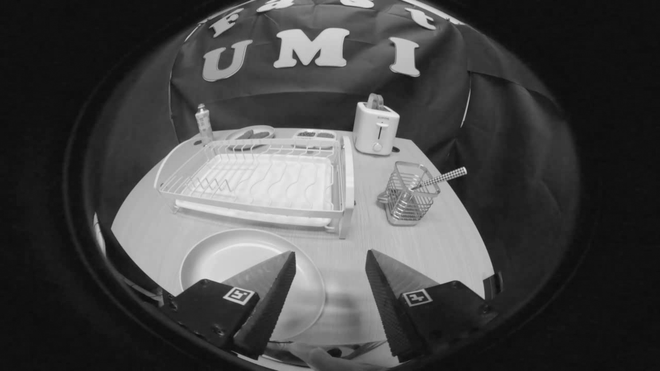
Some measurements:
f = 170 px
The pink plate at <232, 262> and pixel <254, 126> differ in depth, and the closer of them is the pink plate at <232, 262>.
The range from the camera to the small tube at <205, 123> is 444 mm.
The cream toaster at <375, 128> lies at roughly 455 mm from the camera.
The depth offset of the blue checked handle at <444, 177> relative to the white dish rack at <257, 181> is -120 mm.
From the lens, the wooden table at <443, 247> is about 247 mm away.
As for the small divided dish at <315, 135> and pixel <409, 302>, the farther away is the small divided dish at <315, 135>.
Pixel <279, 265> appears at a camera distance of 109 mm.
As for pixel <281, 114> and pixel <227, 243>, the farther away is pixel <281, 114>.
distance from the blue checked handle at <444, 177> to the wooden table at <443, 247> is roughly 152 mm
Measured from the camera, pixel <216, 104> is 590 mm away.
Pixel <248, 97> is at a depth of 609 mm.
